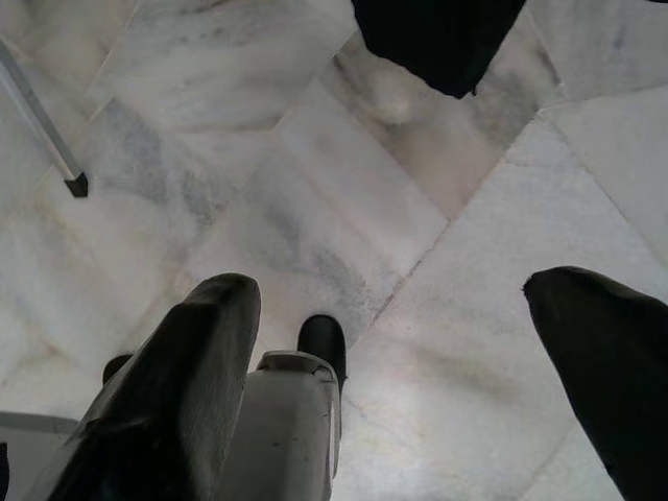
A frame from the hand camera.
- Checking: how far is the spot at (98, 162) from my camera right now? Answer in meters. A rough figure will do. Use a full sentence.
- The picture puts the spot at (98, 162) at a depth of 0.66 meters.
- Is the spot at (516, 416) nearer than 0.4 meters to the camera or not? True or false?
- False.
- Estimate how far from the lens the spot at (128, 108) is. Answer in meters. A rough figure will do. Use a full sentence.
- Looking through the camera, the spot at (128, 108) is about 0.67 meters away.
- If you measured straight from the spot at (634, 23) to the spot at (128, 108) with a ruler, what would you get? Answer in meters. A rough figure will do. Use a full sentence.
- The actual distance between the spot at (634, 23) and the spot at (128, 108) is close to 0.83 meters.
